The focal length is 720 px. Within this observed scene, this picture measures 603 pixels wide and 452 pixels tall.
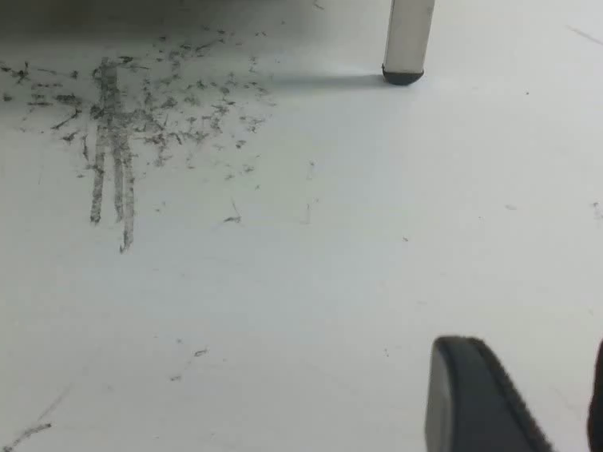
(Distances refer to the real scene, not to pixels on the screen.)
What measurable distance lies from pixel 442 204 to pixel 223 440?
0.496 feet

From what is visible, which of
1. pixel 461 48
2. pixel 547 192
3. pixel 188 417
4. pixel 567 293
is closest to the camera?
pixel 188 417

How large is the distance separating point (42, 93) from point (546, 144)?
0.268m

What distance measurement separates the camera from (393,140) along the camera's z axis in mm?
368

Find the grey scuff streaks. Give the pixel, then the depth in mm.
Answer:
[115, 130], 373 mm

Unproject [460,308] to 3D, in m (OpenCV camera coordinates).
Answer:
(0.063, 0.033, 0.294)

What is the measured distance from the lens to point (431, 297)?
0.298m

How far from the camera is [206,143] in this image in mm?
366

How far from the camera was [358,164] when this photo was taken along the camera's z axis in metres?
0.356

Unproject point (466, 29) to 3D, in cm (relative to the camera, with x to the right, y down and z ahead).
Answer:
(9.8, -11.7, 44.3)

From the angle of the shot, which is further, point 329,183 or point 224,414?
point 329,183

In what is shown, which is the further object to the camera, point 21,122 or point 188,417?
point 21,122

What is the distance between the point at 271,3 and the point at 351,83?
0.103m

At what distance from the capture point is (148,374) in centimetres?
26.9

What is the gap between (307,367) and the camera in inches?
10.74

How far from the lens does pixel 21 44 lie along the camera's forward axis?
0.433m

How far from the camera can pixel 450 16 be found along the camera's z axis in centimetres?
45.5

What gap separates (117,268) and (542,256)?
0.180 metres
